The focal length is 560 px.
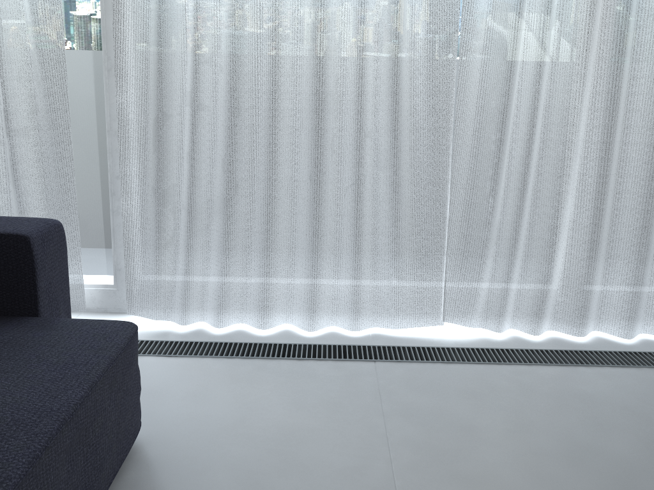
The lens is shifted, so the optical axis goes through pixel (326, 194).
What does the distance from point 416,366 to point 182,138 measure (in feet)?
3.51

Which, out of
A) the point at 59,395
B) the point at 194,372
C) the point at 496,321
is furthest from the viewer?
the point at 496,321

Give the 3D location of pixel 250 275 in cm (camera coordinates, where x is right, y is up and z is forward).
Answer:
(-27, -29, 199)

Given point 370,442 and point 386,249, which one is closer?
point 370,442

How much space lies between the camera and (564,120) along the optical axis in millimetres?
1855

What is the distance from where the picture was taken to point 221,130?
1.89 metres

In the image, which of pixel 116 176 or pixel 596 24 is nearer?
pixel 596 24

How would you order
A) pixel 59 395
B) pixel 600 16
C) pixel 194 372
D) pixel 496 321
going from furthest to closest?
pixel 496 321 → pixel 600 16 → pixel 194 372 → pixel 59 395

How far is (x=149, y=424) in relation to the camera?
1435 millimetres

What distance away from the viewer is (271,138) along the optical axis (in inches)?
73.4

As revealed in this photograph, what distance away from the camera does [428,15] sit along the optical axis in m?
1.80

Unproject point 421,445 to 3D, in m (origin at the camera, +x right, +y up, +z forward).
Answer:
(0.23, -0.61, 1.38)

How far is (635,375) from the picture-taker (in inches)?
68.7

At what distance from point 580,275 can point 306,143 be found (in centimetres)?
105

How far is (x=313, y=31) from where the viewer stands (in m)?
1.79

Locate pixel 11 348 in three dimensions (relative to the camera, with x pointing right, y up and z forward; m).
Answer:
(-0.65, -0.32, 1.16)

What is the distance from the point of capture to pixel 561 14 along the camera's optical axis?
1843mm

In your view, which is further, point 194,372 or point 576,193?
point 576,193

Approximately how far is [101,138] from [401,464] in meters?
1.48

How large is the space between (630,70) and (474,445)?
1.31 meters

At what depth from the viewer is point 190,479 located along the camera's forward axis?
1238 millimetres

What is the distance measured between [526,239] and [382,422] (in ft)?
2.85

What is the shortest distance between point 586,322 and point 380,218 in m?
0.81
